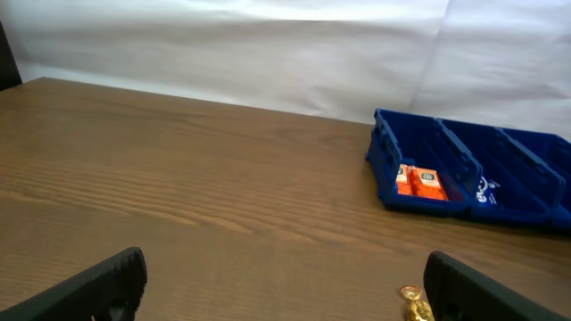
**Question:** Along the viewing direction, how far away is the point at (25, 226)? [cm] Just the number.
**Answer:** 29.0

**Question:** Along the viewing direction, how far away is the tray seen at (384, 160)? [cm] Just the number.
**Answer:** 39.1

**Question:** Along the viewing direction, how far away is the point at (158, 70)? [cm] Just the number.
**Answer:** 59.2

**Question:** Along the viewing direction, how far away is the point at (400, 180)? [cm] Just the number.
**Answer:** 38.5

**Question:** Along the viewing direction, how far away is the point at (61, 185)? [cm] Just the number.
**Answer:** 34.5

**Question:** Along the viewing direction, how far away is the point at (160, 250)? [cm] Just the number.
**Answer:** 28.6

